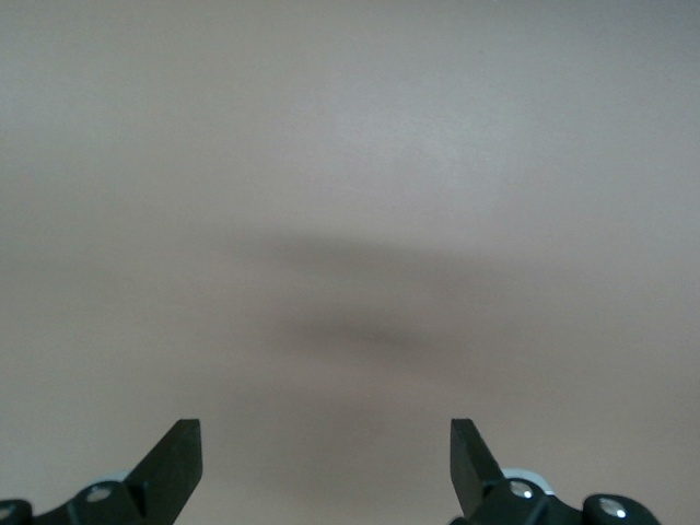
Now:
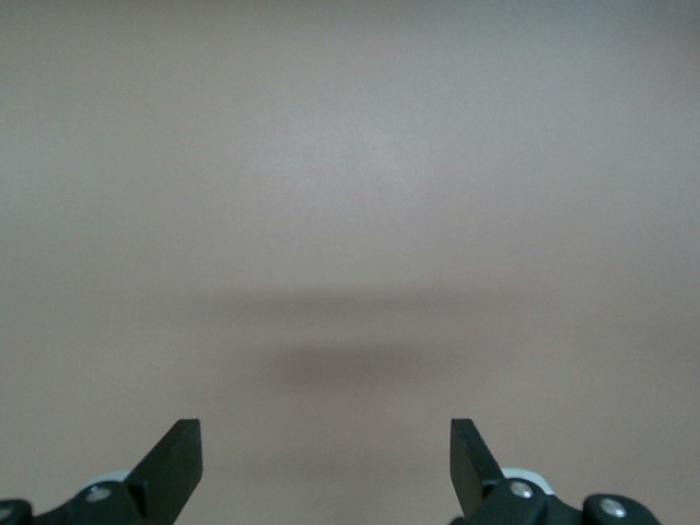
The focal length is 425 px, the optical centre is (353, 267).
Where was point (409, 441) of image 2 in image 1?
[418, 501]
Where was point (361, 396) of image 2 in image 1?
[371, 443]
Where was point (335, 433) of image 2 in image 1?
[335, 476]
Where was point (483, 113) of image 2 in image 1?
[585, 137]
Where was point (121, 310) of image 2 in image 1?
[122, 299]
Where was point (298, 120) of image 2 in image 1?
[349, 113]
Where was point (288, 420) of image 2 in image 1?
[286, 451]
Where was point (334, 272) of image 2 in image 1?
[363, 301]
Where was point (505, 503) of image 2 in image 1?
on the gripper
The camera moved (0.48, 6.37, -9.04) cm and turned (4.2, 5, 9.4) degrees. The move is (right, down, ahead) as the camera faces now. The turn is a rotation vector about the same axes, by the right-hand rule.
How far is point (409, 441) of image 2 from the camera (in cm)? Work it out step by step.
In image 1: (418, 501)
Lens distortion: small
Corrected for the turn = (418, 501) rotated by (-4.2, -5, -9.4) degrees = (423, 528)
Parallax in y = 528 − 441 = 87 px
Pixels from centre = 528 − 267 = 261 px
Depth = (focal length × move down − pixels from centre × move ahead) / parallax = (425 × 6.37 − 261 × (-9.04)) / 87 = (2707.25 − (-2359.44)) / 87 = 5066.69 / 87 = 58.2 cm
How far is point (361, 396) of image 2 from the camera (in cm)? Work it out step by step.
In image 1: (371, 443)
Lens distortion: small
Corrected for the turn = (371, 443) rotated by (-4.2, -5, -9.4) degrees = (366, 478)
Parallax in y = 478 − 396 = 82 px
Pixels from centre = 478 − 267 = 211 px
Depth = (focal length × move down − pixels from centre × move ahead) / parallax = (425 × 6.37 − 211 × (-9.04)) / 82 = (2707.25 − (-1907.44)) / 82 = 4614.69 / 82 = 56.3 cm
